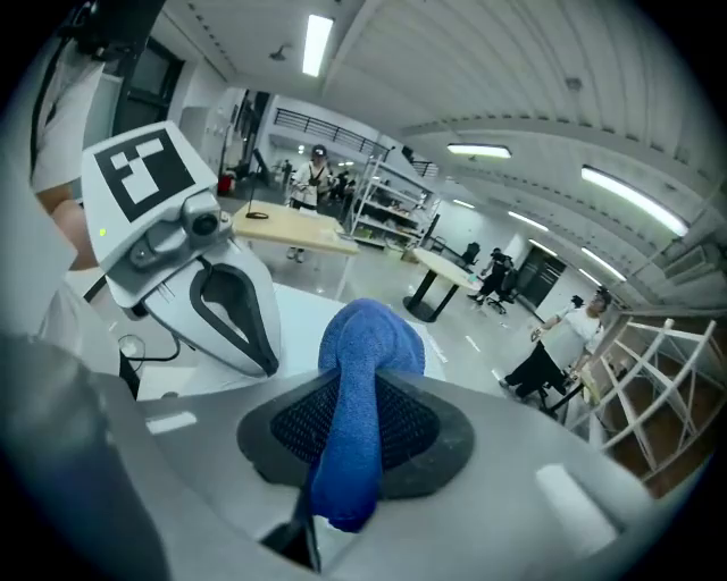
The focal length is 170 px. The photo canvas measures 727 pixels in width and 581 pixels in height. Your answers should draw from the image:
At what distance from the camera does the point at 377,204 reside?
3.396 meters

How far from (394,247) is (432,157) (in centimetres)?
251.5

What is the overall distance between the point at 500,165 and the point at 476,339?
328.7 centimetres

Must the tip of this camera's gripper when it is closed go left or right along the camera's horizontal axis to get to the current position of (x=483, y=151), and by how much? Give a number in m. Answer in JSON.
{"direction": "right", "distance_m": 1.715}

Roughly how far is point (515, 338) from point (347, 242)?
3928mm

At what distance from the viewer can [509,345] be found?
2503 millimetres

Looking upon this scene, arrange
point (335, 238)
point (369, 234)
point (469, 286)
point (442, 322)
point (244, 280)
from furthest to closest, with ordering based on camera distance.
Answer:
point (369, 234), point (442, 322), point (469, 286), point (335, 238), point (244, 280)

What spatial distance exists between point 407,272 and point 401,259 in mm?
716

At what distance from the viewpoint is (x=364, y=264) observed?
9.617 feet

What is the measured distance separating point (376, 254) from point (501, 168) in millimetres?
3193

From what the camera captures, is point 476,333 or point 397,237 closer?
point 476,333

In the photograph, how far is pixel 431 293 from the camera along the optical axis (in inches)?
116.26

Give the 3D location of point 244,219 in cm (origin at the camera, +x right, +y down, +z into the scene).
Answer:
(-87.5, -48.6, 107.8)

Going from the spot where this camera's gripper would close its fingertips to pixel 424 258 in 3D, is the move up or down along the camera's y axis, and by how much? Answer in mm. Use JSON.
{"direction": "up", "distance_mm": 371}

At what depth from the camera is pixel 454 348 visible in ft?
6.443

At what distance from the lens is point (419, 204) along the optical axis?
3.981 meters

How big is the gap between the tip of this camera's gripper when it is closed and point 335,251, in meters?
1.158

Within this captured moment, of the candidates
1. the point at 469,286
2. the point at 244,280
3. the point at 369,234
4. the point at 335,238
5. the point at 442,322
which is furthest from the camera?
the point at 369,234

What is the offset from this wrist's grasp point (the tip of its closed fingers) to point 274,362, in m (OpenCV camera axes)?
(-0.063, 0.009, 0.013)

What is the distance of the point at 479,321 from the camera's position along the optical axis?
2831 mm

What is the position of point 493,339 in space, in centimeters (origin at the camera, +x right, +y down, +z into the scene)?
(229.1, 96.5, 248.0)

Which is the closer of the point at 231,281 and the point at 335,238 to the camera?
the point at 231,281

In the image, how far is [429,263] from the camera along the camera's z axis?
6.092 feet

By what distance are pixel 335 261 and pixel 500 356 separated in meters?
3.023

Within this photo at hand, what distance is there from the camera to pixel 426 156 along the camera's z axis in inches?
136.52

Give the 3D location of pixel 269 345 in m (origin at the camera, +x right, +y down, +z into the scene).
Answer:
(-0.074, 0.049, 0.122)

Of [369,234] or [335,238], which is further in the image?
[369,234]
